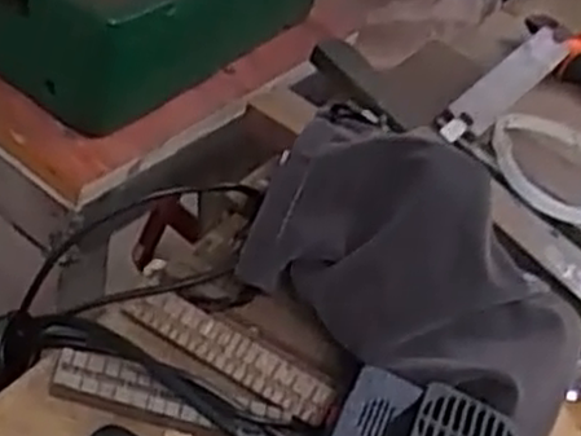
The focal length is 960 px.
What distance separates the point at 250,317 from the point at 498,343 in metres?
0.106

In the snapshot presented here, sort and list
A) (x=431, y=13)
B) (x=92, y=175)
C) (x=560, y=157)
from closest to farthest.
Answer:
(x=92, y=175)
(x=560, y=157)
(x=431, y=13)

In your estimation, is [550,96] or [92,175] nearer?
[92,175]

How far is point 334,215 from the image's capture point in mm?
403

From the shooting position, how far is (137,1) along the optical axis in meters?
0.499

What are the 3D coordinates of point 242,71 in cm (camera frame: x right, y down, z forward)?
(-3.2, -9.7, 64.4)

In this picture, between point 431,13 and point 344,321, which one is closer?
point 344,321

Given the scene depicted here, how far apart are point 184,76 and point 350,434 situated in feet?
0.982

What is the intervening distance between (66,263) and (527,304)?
272 millimetres

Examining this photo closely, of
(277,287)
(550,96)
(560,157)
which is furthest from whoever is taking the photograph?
(550,96)

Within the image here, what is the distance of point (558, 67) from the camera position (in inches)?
25.49

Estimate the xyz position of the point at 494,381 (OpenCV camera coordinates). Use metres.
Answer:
(0.079, 0.064, 0.384)

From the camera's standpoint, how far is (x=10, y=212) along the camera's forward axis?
562 mm

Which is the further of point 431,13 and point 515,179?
point 431,13

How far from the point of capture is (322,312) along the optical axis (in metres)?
0.417

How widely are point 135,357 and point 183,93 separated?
0.796ft

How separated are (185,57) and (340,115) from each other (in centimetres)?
17.6

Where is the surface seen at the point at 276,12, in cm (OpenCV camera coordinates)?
(-1.0, -13.7, 64.5)

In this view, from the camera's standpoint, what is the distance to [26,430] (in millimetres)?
365

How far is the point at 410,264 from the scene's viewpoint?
0.392m

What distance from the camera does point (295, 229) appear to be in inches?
16.02

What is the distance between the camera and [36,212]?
21.56 inches

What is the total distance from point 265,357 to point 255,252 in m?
0.045
